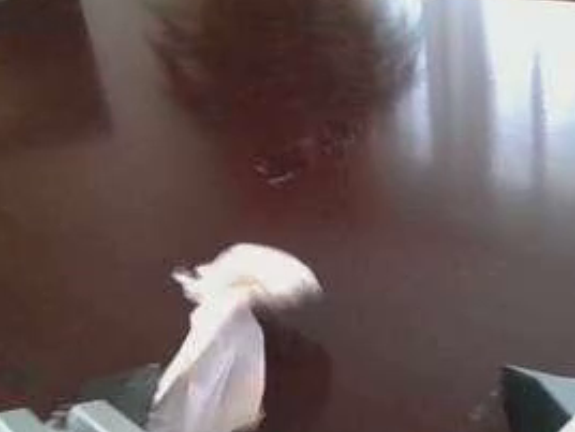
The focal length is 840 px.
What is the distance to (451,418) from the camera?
0.213 m

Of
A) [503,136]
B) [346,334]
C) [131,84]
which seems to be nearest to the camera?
[346,334]

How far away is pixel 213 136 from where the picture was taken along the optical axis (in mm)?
385

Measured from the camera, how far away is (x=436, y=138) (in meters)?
0.351

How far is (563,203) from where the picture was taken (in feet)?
0.957

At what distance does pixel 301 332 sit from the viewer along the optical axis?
25.1 cm

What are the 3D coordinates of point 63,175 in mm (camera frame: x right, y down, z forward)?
(-98, -18, 369)

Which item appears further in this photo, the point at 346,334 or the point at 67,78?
the point at 67,78

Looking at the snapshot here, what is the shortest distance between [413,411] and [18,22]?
0.494 m

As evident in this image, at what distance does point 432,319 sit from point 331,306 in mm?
32

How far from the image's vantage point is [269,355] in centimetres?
24.5

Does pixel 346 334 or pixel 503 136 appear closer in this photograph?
pixel 346 334

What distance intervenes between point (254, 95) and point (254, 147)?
0.203ft

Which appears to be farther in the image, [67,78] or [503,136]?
[67,78]

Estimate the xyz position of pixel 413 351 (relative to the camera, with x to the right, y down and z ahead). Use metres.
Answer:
(0.035, 0.038, 0.236)

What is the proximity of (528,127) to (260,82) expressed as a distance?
0.487 feet

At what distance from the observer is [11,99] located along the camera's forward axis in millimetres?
465

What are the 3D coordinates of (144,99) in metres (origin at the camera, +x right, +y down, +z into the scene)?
(-0.074, -0.061, 0.437)

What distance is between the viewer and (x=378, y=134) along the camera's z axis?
361 millimetres

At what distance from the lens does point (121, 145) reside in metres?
0.389

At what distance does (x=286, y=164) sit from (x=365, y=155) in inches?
1.30

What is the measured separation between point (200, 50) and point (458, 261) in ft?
0.898

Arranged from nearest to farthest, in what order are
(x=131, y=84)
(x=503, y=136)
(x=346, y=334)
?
(x=346, y=334) < (x=503, y=136) < (x=131, y=84)
